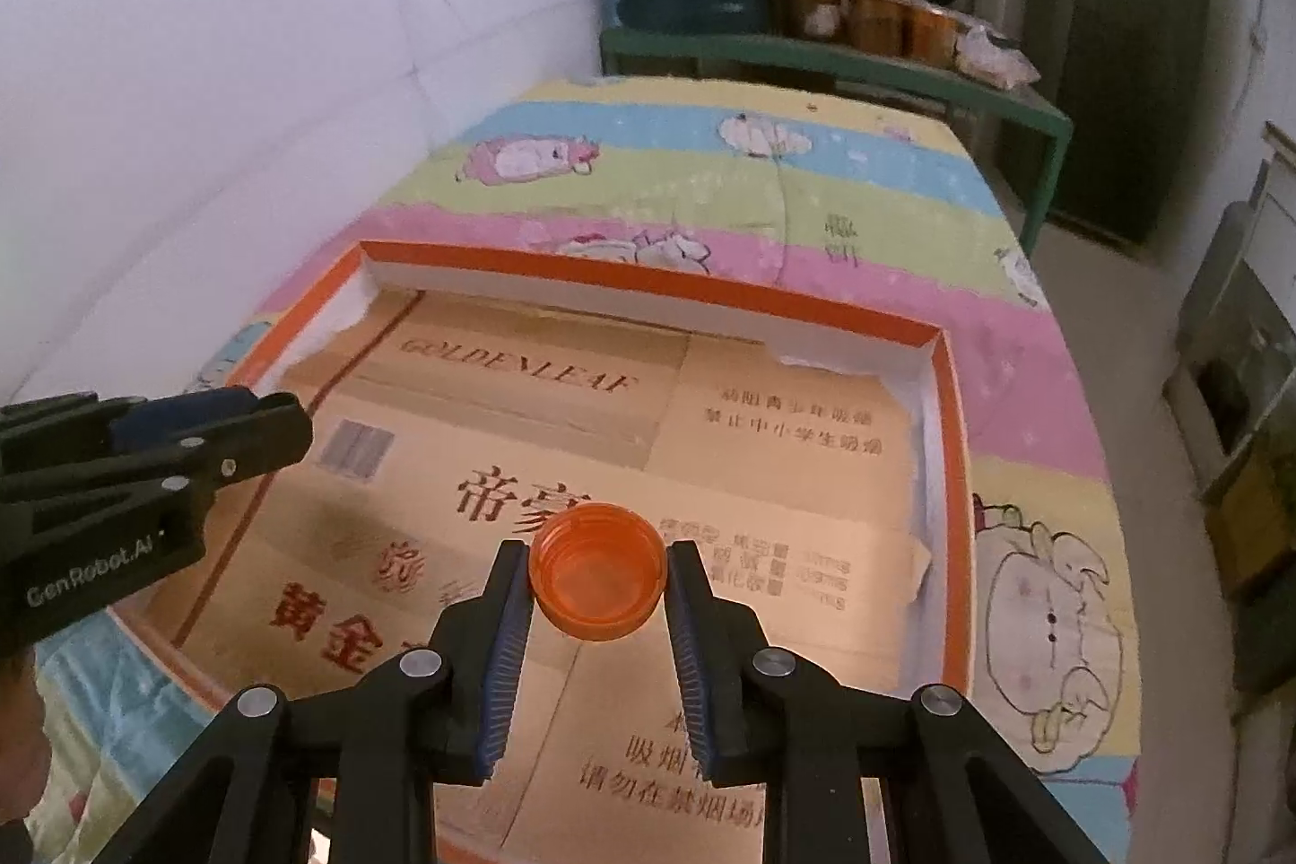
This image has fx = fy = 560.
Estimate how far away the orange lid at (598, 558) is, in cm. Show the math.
Actual size: about 3.0 cm
Edges: (598, 503), (598, 640)
Size in pixels = 640 - 503 = 137 px
Depth = focal length * actual size / size in pixels = 560 * 3.0 / 137 = 12.3 cm
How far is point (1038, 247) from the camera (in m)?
1.234
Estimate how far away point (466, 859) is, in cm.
9.9
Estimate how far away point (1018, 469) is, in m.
0.190
